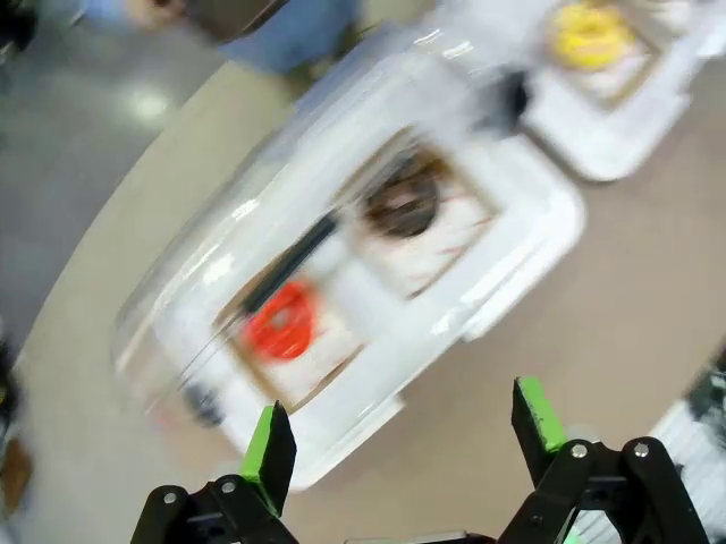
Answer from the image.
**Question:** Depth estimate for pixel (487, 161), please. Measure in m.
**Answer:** Around 0.428 meters

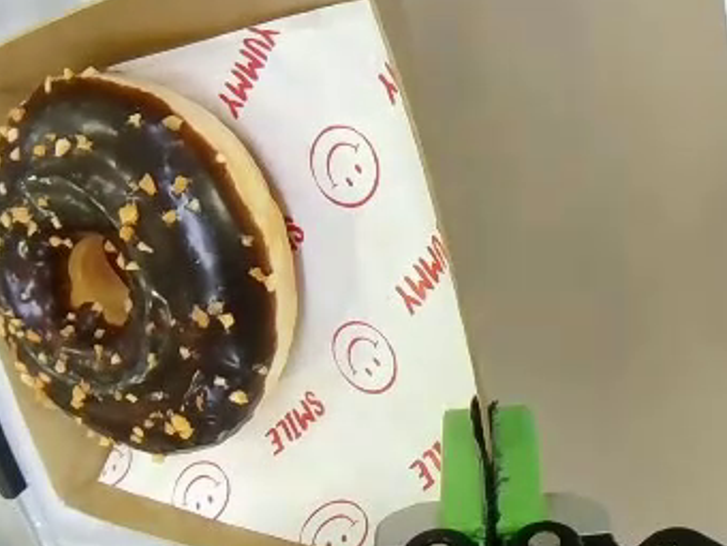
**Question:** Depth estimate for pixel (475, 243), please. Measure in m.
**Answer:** Around 0.468 meters

